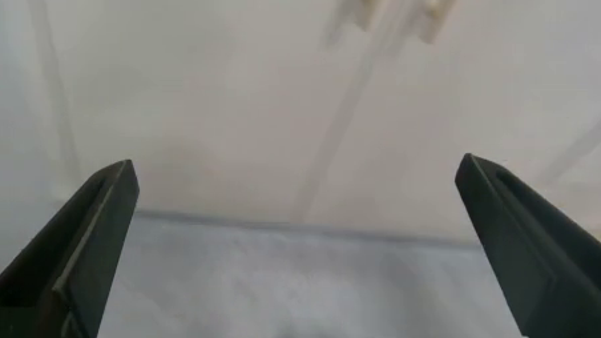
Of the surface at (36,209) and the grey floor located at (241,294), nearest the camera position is the surface at (36,209).
